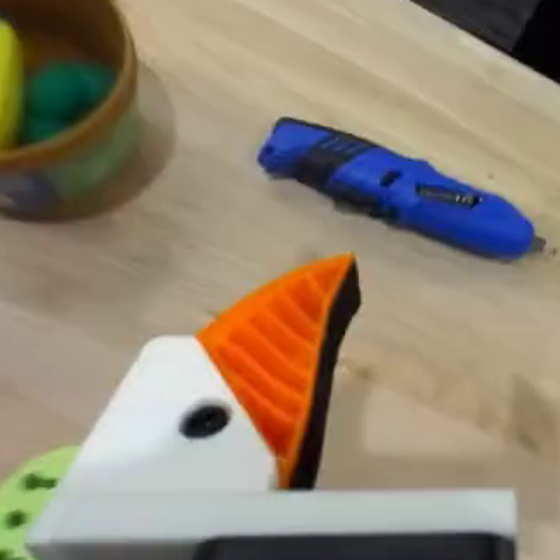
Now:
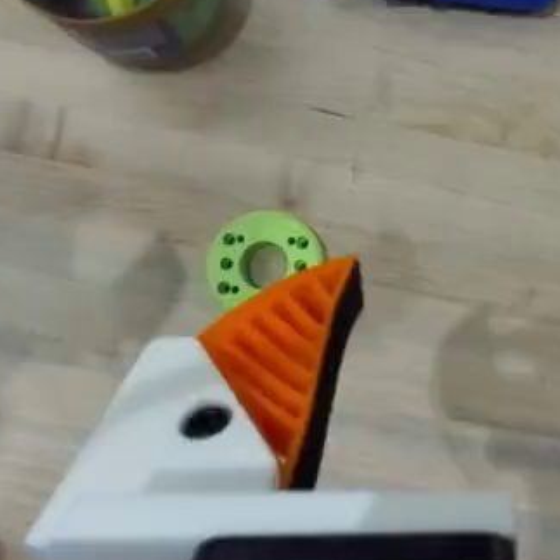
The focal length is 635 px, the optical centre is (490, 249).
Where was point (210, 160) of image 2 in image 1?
[42, 351]
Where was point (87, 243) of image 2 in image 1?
out of view
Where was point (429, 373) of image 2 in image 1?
out of view
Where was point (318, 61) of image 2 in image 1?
[233, 253]
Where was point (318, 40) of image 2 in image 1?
[240, 228]
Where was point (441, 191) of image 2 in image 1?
[347, 450]
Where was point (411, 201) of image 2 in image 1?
hidden
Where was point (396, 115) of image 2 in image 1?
hidden
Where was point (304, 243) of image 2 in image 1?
hidden
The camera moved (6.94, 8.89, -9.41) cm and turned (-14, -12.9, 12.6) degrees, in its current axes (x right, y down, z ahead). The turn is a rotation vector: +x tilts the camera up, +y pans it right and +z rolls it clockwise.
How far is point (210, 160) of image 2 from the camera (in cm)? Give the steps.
In image 1: (42, 351)
Lens distortion: small
With the camera's turn undone = (42, 351) rotated by (14, 12.9, -12.6) degrees = (248, 261)
Disparity in y = 261 − 160 = 101 px
Pixels from centre = 261 − 249 = 12 px
Depth = (focal length × move down − pixels from centre × move ahead) ÷ disparity = (635 × 8.89 − 12 × (-9.41)) ÷ 101 = (5645.15 − (-112.92)) ÷ 101 = 5758.07 ÷ 101 = 57.0 cm
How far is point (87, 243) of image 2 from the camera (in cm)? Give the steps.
In image 1: out of view, so can't triangulate
Depth ≈ 55.0 cm
